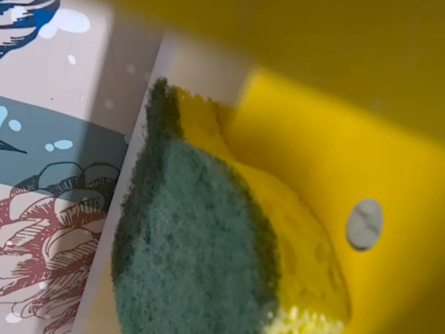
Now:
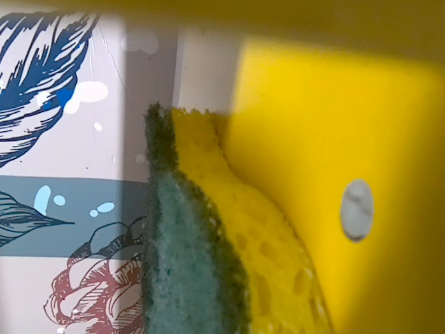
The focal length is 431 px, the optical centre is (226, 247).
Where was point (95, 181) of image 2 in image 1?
[57, 115]
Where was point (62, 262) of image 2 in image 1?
[4, 190]
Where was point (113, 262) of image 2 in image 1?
[60, 202]
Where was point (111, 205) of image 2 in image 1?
[70, 144]
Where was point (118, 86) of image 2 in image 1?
[103, 24]
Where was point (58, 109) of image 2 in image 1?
[32, 30]
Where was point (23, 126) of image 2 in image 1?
out of view
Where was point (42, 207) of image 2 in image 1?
out of view
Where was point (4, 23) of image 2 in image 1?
out of view
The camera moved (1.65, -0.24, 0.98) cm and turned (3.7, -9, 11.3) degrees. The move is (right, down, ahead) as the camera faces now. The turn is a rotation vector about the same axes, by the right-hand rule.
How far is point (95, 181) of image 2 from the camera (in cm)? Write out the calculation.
Match in image 1: (57, 115)
Lens distortion: small, but non-square pixels can throw off triangulation
Estimated depth ≈ 38.6 cm
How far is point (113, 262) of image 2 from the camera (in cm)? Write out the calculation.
Match in image 1: (60, 202)
Lens distortion: small
Corrected for the turn = (60, 202) rotated by (-3.7, 9, -11.3) degrees = (131, 257)
Shift in x = 131 − 113 = 18 px
Pixels from centre = 131 − 226 = -95 px
Depth = (focal length × move right − pixels from centre × move ahead) ÷ shift = (431 × 1.65 − (-95) × 0.98) ÷ 18 = (711.15 − (-93.1)) ÷ 18 = 804.25 ÷ 18 = 44.7 cm
